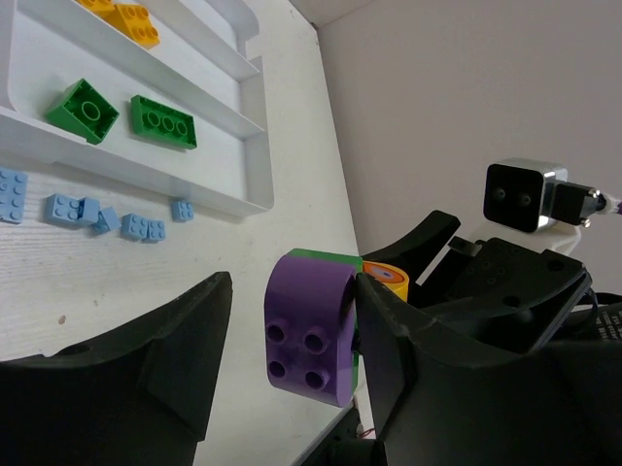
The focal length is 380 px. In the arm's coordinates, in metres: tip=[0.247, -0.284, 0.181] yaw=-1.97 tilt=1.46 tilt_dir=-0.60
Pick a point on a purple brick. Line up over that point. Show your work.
Purple brick: at (309, 293)
Spot straight below the gripper: (273, 284)
Gap right in the picture ~ 0.000 m
Gap up in the picture ~ -0.006 m
Picture right, in the arm's axes = (cos(yaw), sin(yaw)) = (cos(-1.97), sin(-1.97)) = (-0.389, -0.921)
Picture up, in the arm's axes = (-sin(yaw), cos(yaw)) = (0.921, -0.389)
Move = gap right * picture right + gap up * picture up = 0.000 * (-0.389, -0.921) + (-0.006) * (0.921, -0.389) = (-0.006, 0.002) m
Goal = tip + move = (0.247, -0.284) + (-0.006, 0.002) = (0.241, -0.282) m
Distance to move = sqrt((-0.006)**2 + 0.002**2) = 0.006 m
Lined up to begin with (within 0.02 m)? 0.006 < 0.02, so yes
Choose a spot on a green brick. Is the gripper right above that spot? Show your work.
Green brick: at (156, 121)
Spot straight below the gripper: (273, 284)
Gap right in the picture ~ 0.028 m (as if seen from straight overhead; perspective puts the point's pixel left of the landing spot)
Gap up in the picture ~ 0.182 m
Picture right, in the arm's axes = (cos(yaw), sin(yaw)) = (cos(-1.97), sin(-1.97)) = (-0.389, -0.921)
Picture up, in the arm's axes = (-sin(yaw), cos(yaw)) = (0.921, -0.389)
Move = gap right * picture right + gap up * picture up = 0.028 * (-0.389, -0.921) + 0.182 * (0.921, -0.389) = (0.157, -0.097) m
Goal = tip + move = (0.247, -0.284) + (0.157, -0.097) = (0.404, -0.381) m
Distance to move = sqrt(0.157**2 + (-0.097)**2) = 0.185 m
Lined up (within 0.02 m)? 0.185 >= 0.02, so no
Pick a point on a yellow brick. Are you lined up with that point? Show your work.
Yellow brick: at (130, 18)
Spot straight below the gripper: (273, 284)
Gap right in the picture ~ -0.024 m
Gap up in the picture ~ 0.244 m
Picture right, in the arm's axes = (cos(yaw), sin(yaw)) = (cos(-1.97), sin(-1.97)) = (-0.389, -0.921)
Picture up, in the arm's axes = (-sin(yaw), cos(yaw)) = (0.921, -0.389)
Move = gap right * picture right + gap up * picture up = -0.024 * (-0.389, -0.921) + 0.244 * (0.921, -0.389) = (0.234, -0.073) m
Goal = tip + move = (0.247, -0.284) + (0.234, -0.073) = (0.481, -0.357) m
Distance to move = sqrt(0.234**2 + (-0.073)**2) = 0.245 m
Lined up (within 0.02 m)? 0.245 >= 0.02, so no
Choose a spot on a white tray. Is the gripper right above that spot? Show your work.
White tray: at (54, 44)
Spot straight below the gripper: (273, 284)
Gap right in the picture ~ -0.056 m
Gap up in the picture ~ 0.190 m
Picture right, in the arm's axes = (cos(yaw), sin(yaw)) = (cos(-1.97), sin(-1.97)) = (-0.389, -0.921)
Picture up, in the arm's axes = (-sin(yaw), cos(yaw)) = (0.921, -0.389)
Move = gap right * picture right + gap up * picture up = -0.056 * (-0.389, -0.921) + 0.190 * (0.921, -0.389) = (0.197, -0.022) m
Goal = tip + move = (0.247, -0.284) + (0.197, -0.022) = (0.444, -0.306) m
Distance to move = sqrt(0.197**2 + (-0.022)**2) = 0.198 m
Lined up (within 0.02 m)? 0.198 >= 0.02, so no
